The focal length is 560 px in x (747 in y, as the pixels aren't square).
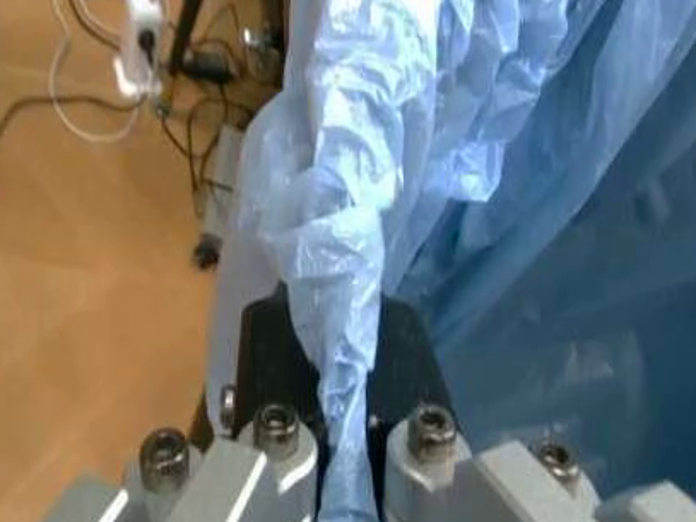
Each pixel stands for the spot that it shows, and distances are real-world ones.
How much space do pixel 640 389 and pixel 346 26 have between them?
161 millimetres

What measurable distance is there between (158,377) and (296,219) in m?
0.898

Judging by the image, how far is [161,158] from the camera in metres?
1.175

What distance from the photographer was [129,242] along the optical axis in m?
1.037

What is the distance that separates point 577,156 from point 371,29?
92 mm

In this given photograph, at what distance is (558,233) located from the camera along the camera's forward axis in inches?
7.93

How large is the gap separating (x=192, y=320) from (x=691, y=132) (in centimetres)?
92.4

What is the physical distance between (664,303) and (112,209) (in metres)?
1.032

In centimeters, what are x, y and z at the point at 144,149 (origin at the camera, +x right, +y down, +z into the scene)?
(-44.1, -18.2, 116.5)

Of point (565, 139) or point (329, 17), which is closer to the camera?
point (329, 17)

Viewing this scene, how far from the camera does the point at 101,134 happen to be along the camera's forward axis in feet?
3.728

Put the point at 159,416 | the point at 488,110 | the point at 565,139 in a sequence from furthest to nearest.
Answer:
1. the point at 159,416
2. the point at 565,139
3. the point at 488,110

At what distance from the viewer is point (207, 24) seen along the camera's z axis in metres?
1.448

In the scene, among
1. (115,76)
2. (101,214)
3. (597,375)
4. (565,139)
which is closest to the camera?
(565,139)

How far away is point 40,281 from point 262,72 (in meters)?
0.719

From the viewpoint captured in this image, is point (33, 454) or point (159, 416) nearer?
point (33, 454)

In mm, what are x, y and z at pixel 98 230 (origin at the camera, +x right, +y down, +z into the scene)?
(-482, -46, 1022)

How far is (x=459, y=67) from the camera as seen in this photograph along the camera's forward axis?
0.473 ft

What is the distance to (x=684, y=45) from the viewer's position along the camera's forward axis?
0.561ft

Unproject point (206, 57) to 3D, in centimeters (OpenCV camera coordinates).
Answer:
(-35.2, -37.8, 135.1)

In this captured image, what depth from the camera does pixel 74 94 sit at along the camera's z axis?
1157 millimetres

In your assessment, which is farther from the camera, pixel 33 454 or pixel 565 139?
pixel 33 454

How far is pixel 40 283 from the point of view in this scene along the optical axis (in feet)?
3.019
